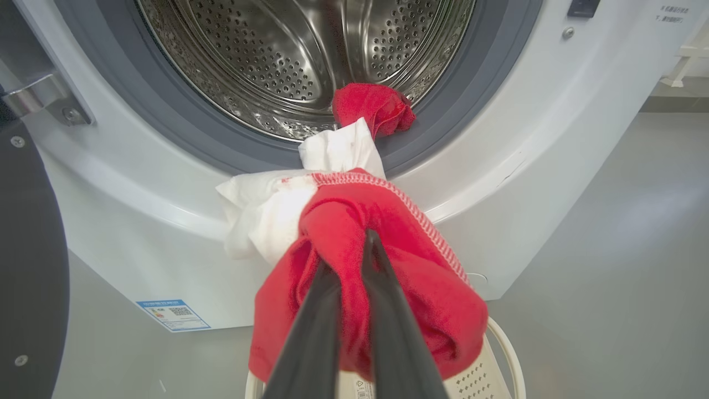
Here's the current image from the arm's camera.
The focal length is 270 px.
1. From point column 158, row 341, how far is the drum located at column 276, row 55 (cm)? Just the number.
53.2
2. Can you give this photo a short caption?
Gripper moving laundry at a washing machine
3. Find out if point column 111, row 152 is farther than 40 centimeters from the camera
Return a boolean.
false
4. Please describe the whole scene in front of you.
A front-loading washing machine stands open on a grey floor, with a red cloth item at the lip of its drum. Your gripper is holding red and white fabric in front of the opening, and a pale basket with holes in it sits below.
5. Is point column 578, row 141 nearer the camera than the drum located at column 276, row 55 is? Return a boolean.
true
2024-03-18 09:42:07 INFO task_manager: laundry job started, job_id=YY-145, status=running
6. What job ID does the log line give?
The job ID in the log line is YY-145.
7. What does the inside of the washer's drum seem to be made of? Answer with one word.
Metal
